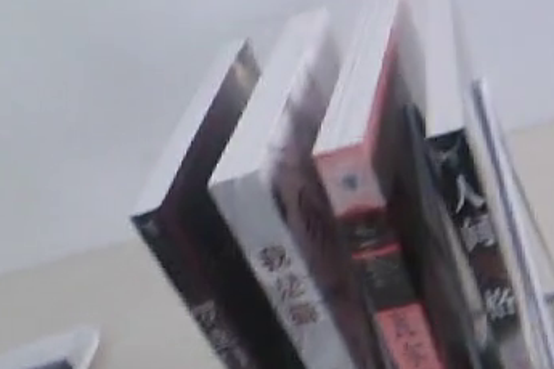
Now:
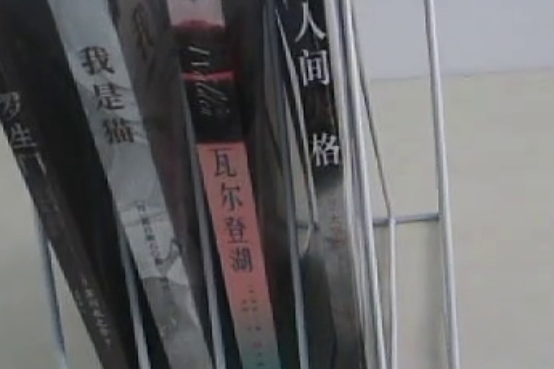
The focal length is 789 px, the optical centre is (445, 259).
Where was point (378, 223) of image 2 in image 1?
[552, 300]
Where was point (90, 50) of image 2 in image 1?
[268, 250]
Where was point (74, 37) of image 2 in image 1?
[252, 243]
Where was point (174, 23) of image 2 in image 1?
[338, 213]
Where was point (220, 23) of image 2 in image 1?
[381, 203]
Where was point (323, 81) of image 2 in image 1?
[487, 242]
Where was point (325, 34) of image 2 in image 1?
[483, 199]
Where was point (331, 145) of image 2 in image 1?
[505, 297]
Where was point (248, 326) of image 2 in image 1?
out of view
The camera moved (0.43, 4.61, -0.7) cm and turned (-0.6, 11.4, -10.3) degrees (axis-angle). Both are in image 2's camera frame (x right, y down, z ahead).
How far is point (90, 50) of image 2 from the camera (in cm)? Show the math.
In image 1: (268, 250)
Lens distortion: small
Without the rotation = (268, 250) rotated by (0.6, -11.4, 10.3) degrees = (99, 192)
Parallax in y = 192 − 50 = 142 px
Pixels from centre = 192 − 259 = -67 px
Depth = (focal length × move down − pixels from centre × move ahead) / parallax = (789 × 4.61 − (-67) × (-0.7)) / 142 = (3637.29 − 46.9) / 142 = 3590.39 / 142 = 25.3 cm
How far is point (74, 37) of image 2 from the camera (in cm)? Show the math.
In image 1: (252, 243)
Lens distortion: small
Without the rotation = (252, 243) rotated by (0.6, -11.4, 10.3) degrees = (83, 182)
Parallax in y = 182 − 37 = 145 px
Pixels from centre = 182 − 259 = -77 px
Depth = (focal length × move down − pixels from centre × move ahead) / parallax = (789 × 4.61 − (-77) × (-0.7)) / 145 = (3637.29 − 53.9) / 145 = 3583.39 / 145 = 24.7 cm
